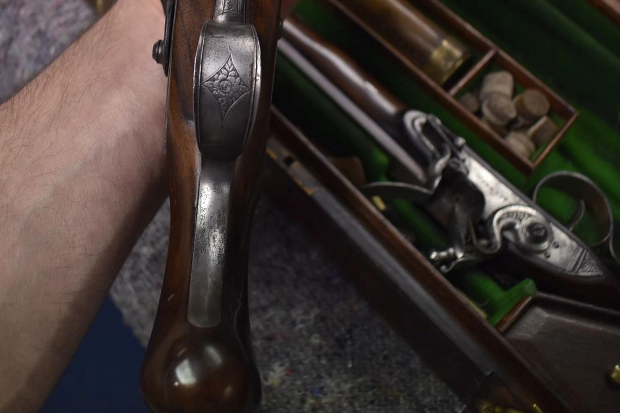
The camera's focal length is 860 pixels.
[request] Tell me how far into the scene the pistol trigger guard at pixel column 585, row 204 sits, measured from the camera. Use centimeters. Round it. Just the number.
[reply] 42
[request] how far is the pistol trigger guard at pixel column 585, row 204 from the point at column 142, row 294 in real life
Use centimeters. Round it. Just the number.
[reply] 22
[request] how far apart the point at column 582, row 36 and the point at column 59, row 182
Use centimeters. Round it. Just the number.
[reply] 27
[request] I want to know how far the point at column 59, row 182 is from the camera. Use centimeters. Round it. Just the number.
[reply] 33
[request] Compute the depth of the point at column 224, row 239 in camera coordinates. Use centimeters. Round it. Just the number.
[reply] 26
